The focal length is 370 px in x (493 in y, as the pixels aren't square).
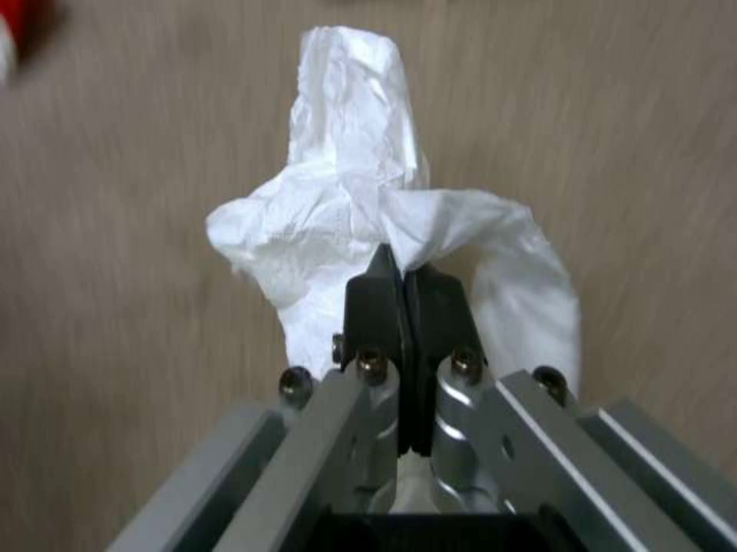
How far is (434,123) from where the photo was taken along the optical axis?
24.5 cm

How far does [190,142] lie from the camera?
0.27 m

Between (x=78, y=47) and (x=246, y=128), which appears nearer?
(x=246, y=128)

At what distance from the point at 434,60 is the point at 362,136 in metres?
0.14

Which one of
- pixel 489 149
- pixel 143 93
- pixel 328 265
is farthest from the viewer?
pixel 143 93

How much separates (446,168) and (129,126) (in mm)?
244

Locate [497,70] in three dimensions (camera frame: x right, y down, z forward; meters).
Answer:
(0.087, -0.107, 0.254)

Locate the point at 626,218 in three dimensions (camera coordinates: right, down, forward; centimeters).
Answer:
(13.7, -2.4, 19.9)

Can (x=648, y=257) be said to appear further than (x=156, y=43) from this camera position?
No

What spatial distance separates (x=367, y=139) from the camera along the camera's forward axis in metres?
0.15

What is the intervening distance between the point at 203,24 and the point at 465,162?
0.830ft

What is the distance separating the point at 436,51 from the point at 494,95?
0.05 meters

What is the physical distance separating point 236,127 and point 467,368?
23.7 cm

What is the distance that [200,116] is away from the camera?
0.919ft

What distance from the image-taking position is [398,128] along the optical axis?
15.0 cm

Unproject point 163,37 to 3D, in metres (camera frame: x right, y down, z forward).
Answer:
(-0.183, -0.161, 0.328)

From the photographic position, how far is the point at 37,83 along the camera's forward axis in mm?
329

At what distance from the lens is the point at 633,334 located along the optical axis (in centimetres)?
17.6

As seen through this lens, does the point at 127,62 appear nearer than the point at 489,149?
No

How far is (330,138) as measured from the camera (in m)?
0.16

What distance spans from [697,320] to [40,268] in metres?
0.39

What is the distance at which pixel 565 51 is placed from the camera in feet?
0.83

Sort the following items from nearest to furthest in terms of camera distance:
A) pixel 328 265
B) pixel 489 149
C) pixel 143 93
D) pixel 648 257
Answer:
pixel 328 265 → pixel 648 257 → pixel 489 149 → pixel 143 93
